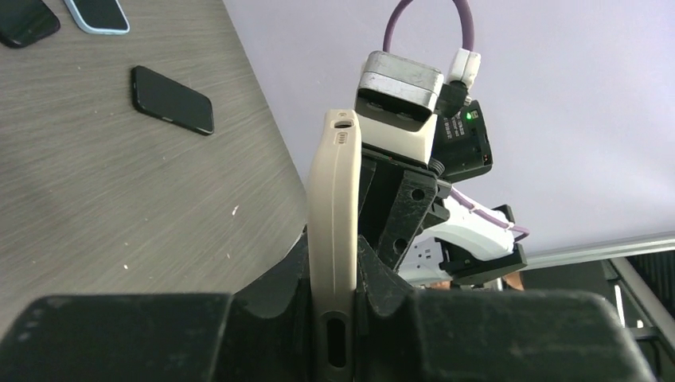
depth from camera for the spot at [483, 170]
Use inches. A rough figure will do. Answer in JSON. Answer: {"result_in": 12}
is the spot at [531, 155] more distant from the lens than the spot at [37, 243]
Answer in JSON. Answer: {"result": true}
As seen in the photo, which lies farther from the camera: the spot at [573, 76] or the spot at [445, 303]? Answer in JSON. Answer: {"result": "spot at [573, 76]"}
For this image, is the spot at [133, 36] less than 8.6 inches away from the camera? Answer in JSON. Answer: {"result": false}
